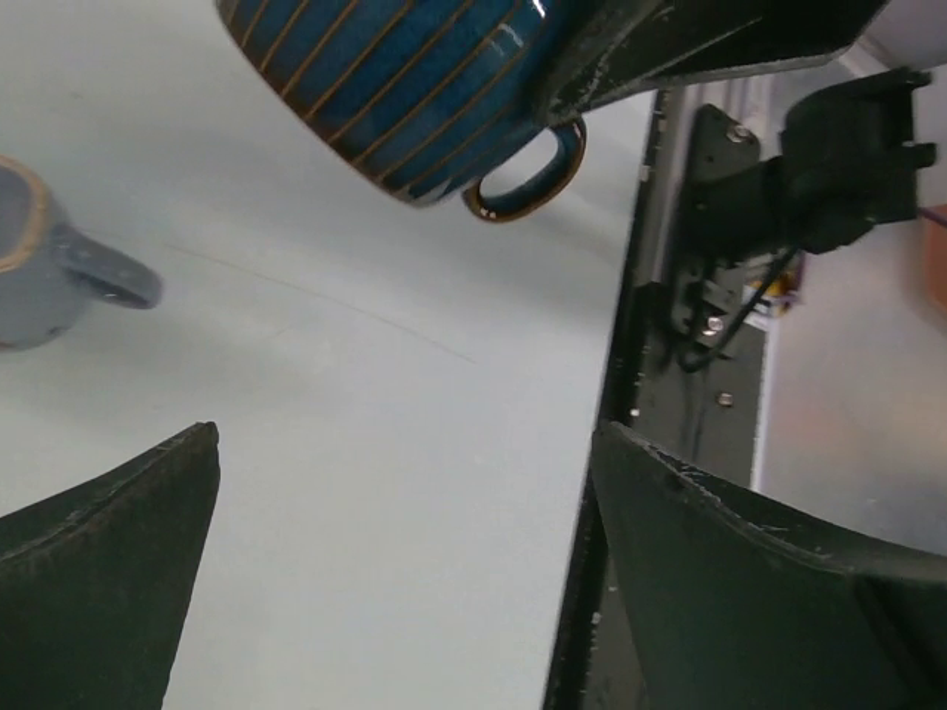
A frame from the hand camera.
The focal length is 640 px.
If I put my fingers on the right side of the dark blue mug at x=404, y=74, from the camera's view, are they between the dark blue mug at x=404, y=74 and the large grey mug at x=3, y=272? Format: JSON
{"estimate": "no"}
For 'the gripper does not have the large grey mug at x=3, y=272 on its ___ side' to be accurate in the camera view, which word goes in the blank, left or right? Format: JSON
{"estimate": "right"}
In a nearest-first ordering of the large grey mug at x=3, y=272 and the dark blue mug at x=404, y=74 by distance from the camera, would placing the dark blue mug at x=404, y=74 first be wrong or correct? Format: JSON
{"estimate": "correct"}
